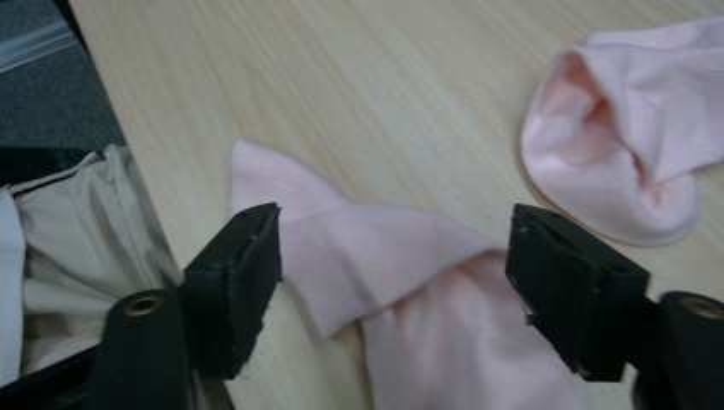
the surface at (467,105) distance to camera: 17.4 cm
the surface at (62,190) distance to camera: 22.0 cm
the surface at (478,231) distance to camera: 15.1 cm
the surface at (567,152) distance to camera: 15.4 cm
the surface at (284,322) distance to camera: 14.1 cm
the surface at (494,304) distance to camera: 13.9 cm
